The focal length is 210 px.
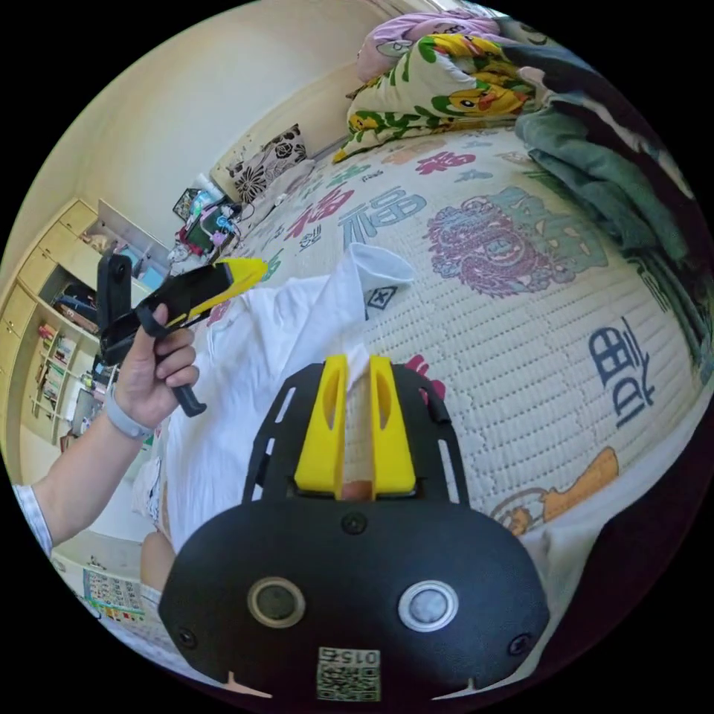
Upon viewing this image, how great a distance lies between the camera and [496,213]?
171 millimetres

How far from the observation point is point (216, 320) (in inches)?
20.18

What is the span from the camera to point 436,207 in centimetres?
22.4

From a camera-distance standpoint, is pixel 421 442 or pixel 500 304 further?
pixel 500 304

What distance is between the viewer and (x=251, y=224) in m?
1.02

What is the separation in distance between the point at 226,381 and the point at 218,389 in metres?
0.03

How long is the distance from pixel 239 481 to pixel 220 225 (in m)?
1.94

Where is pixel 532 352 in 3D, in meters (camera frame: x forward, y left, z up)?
(0.115, -0.117, 0.007)

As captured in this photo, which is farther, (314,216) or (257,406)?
(314,216)

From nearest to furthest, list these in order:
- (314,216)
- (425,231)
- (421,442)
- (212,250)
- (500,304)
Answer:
(421,442), (500,304), (425,231), (314,216), (212,250)

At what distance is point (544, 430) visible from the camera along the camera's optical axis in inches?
3.72

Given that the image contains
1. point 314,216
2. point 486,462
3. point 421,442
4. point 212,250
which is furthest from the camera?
point 212,250

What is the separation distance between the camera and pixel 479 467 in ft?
0.35

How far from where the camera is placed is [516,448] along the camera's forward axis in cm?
10.0

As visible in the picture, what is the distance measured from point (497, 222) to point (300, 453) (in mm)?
266

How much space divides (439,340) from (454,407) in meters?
0.05

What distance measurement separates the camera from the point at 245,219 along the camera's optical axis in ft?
3.51

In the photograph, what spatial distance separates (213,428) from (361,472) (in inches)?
11.01

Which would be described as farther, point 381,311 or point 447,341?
point 381,311

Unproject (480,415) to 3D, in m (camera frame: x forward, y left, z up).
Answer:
(0.120, -0.077, -0.034)

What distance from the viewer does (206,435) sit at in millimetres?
294

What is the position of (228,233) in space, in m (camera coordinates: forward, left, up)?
(1.340, 1.081, 1.068)

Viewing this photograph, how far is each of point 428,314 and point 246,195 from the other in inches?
70.60
